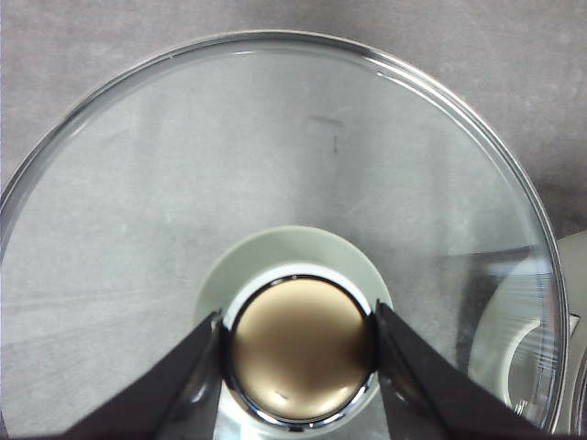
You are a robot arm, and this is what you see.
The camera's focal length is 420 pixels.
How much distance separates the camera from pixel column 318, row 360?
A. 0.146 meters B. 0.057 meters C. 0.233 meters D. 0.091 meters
D
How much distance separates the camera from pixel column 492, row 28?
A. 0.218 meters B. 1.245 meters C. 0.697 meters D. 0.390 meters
D
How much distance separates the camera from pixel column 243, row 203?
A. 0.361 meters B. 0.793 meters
A
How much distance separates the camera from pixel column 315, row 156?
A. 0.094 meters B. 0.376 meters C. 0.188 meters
B
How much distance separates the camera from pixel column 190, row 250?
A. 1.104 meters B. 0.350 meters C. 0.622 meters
B
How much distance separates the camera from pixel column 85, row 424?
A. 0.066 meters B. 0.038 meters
A
